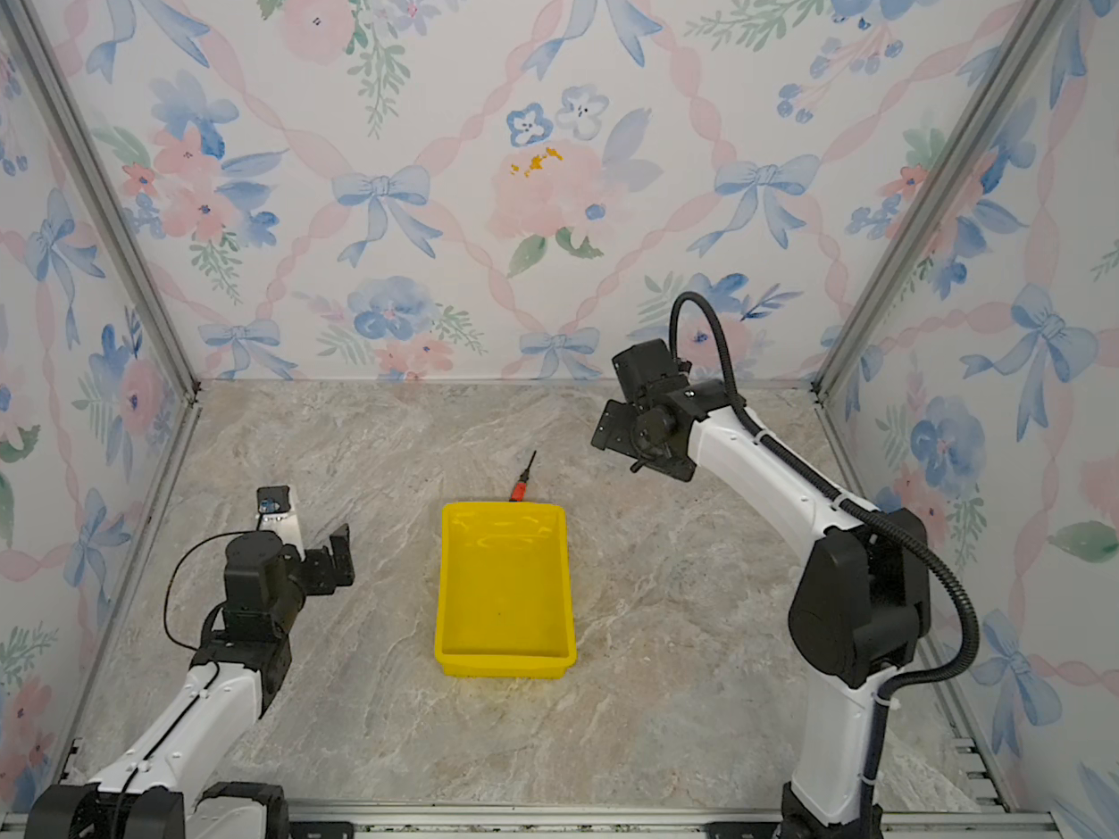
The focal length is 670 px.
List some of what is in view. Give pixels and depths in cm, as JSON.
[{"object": "yellow plastic bin", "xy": [505, 602], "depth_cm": 95.5}]
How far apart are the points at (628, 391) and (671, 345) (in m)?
0.114
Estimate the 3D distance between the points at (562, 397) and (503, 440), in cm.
14.9
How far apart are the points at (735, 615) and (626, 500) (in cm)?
23.5
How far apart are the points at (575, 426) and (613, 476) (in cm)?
12.1
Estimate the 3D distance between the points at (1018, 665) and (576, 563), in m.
0.558
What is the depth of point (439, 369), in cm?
124.3
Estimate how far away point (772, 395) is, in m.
1.215
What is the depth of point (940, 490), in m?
0.973
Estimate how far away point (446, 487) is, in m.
1.085
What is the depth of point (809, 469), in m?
0.576
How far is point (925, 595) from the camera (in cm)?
53.8
